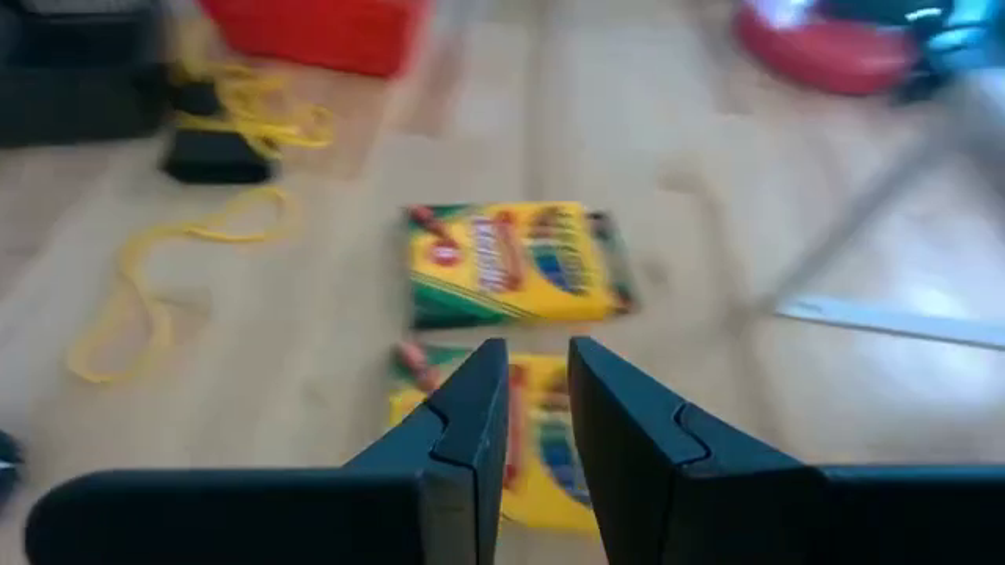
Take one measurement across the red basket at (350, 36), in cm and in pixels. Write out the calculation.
Real size: about 12.7 cm
Edge pixels: (225, 38), (415, 38)
Apparent size = 415 - 225 = 190 px
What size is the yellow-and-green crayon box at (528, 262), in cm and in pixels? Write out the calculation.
Real size: about 11.3 cm
Edge pixels: (410, 268), (622, 258)
Apparent size = sqrt((622 - 410)^2 + (268 - 258)^2) = 212 px
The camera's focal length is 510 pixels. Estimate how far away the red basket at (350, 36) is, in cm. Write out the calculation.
Distance = focal length * real size / apparent size = 510 * 12.7 / 190 = 34.1 cm
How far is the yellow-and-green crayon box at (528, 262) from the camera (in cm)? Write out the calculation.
Distance = focal length * real size / apparent size = 510 * 11.3 / 212 = 27.2 cm
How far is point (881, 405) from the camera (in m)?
0.247
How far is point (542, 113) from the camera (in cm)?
35.1
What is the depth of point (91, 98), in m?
0.264
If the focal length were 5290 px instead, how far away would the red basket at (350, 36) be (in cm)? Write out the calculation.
Distance = focal length * real size / apparent size = 5290 * 12.7 / 190 = 353.6 cm
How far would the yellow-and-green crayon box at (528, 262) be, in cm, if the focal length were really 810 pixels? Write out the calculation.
Distance = focal length * real size / apparent size = 810 * 11.3 / 212 = 43.2 cm
